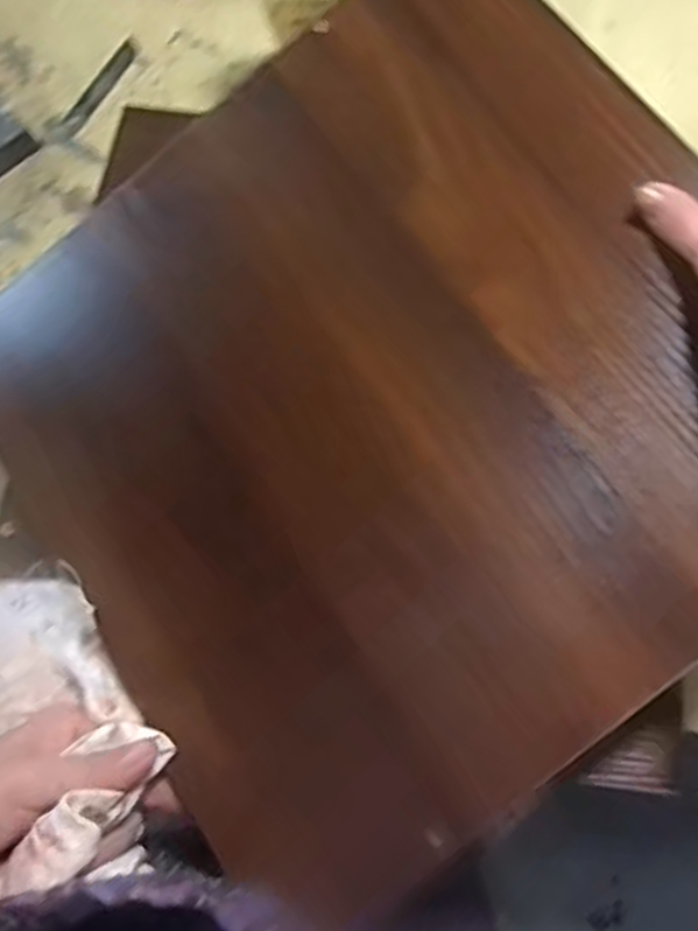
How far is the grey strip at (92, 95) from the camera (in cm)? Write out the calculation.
Edges: (135, 44), (61, 136)
Real size ≈ 9.3 cm
Apparent size = √((135 - 61)² + (136 - 44)²) = 118 px
Focal length ≈ 850 px
Depth = focal length × real size / apparent size = 850 × 9.3 / 118 = 67.0 cm
